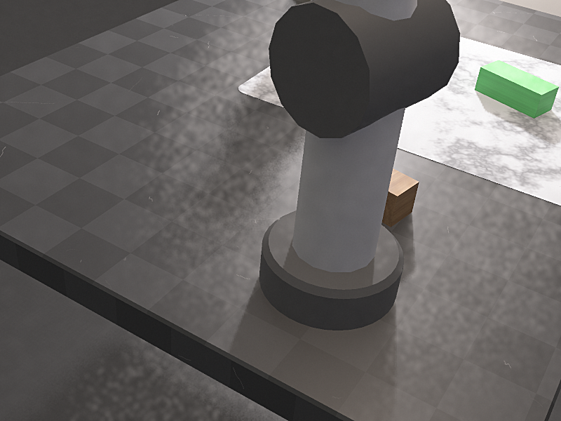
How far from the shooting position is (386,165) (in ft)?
1.381

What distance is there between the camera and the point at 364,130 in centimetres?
39.9

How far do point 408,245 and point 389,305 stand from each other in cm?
8.2

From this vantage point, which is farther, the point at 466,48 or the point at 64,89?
the point at 466,48

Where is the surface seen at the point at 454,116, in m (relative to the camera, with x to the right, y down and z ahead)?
(0.168, -0.091, 0.712)

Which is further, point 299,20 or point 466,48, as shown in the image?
point 466,48

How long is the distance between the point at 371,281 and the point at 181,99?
0.319 metres

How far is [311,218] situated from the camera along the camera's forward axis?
17.47 inches

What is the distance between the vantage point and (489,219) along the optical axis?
1.899 feet

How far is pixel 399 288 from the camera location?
50.4 centimetres

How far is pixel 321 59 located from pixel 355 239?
0.121m

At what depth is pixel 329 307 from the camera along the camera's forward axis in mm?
450

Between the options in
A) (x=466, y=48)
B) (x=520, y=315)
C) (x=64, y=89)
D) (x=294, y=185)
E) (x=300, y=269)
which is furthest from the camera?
(x=466, y=48)

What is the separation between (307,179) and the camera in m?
0.434

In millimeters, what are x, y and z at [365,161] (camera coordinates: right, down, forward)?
(48, -27, 411)

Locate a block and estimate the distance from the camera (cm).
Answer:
(516,88), 72.6 cm

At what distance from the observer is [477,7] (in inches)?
38.03

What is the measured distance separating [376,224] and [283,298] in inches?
2.94
